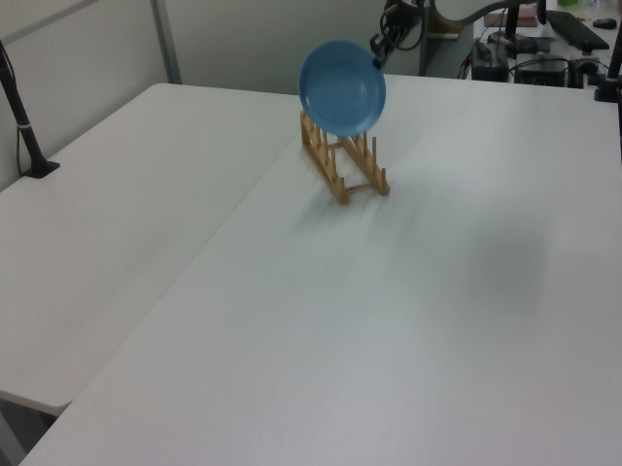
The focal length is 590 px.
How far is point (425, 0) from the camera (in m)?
1.07
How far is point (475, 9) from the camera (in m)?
0.94
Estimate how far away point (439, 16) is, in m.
0.98
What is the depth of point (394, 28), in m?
1.14
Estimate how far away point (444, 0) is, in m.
0.95
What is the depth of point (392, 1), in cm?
110.9
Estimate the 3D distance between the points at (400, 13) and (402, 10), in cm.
0.7
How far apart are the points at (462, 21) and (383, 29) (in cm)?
21.6
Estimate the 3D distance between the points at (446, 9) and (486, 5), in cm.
6.2
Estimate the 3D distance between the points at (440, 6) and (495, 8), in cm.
8.5
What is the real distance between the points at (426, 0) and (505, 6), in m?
0.19
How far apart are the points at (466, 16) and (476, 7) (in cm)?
2.2
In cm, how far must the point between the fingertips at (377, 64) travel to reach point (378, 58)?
3.0
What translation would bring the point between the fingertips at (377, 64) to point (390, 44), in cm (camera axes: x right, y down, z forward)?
1.8, -2.3, -6.4
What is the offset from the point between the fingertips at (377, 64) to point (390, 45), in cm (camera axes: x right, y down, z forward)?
1.7, -1.8, -7.2
